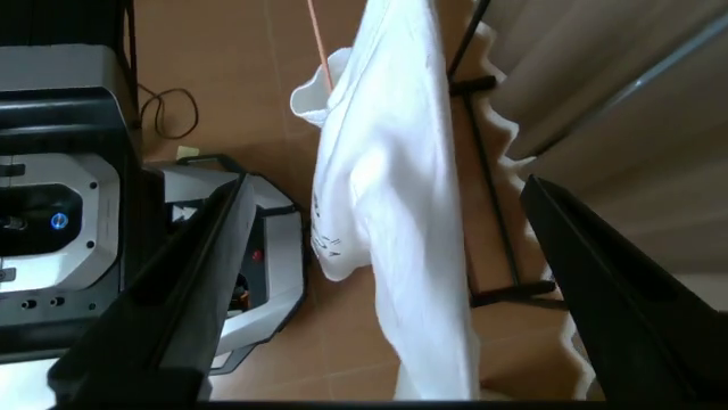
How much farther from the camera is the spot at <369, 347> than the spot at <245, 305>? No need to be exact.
0.25 meters
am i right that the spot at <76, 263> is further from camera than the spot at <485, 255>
No
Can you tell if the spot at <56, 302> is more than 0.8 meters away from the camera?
No
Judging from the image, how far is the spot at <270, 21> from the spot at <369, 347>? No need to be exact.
1.19 meters
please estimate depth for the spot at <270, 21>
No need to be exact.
1.33 meters
